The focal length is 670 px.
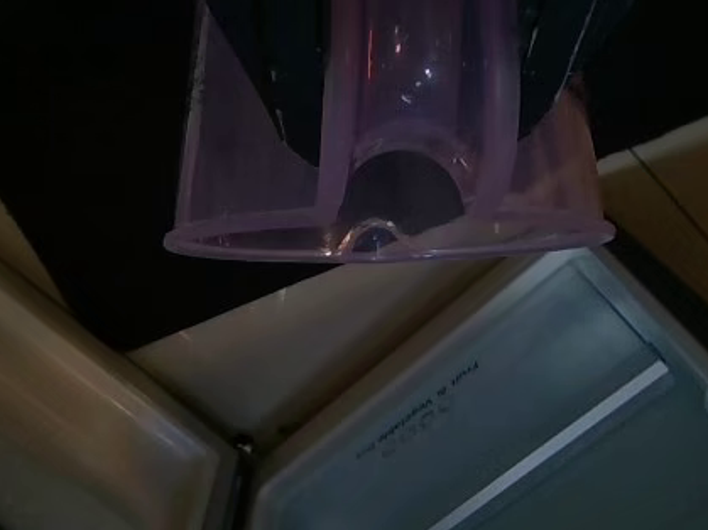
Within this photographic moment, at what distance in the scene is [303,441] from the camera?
0.780 metres

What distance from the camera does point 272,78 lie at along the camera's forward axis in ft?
0.252

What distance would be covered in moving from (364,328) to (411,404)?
118 mm

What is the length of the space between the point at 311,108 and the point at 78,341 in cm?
71.2

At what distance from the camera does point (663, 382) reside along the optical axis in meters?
0.468

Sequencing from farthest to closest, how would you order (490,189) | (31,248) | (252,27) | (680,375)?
1. (31,248)
2. (680,375)
3. (490,189)
4. (252,27)

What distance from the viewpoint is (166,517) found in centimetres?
65.7

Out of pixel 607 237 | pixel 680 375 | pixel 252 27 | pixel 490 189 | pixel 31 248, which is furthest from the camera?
pixel 31 248

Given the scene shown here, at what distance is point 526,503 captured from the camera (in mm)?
518

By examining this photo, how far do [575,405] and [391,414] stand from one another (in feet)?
0.822

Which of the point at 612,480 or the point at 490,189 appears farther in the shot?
the point at 612,480

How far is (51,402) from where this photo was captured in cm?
67.4

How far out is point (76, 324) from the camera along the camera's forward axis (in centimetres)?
73.8

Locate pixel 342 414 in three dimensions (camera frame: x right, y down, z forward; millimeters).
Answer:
(-14, 168, 755)

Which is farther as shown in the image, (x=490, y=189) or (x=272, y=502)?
(x=272, y=502)

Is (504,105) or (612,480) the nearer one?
(504,105)

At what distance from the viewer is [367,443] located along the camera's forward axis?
713 mm

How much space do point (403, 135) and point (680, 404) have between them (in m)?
0.459

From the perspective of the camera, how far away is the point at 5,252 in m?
0.725

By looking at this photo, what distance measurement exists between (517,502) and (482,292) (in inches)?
9.76

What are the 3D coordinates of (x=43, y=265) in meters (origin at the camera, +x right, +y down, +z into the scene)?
(-0.348, 0.001, 0.733)

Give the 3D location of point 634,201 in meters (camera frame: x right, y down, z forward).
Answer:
(0.305, -0.069, 0.725)
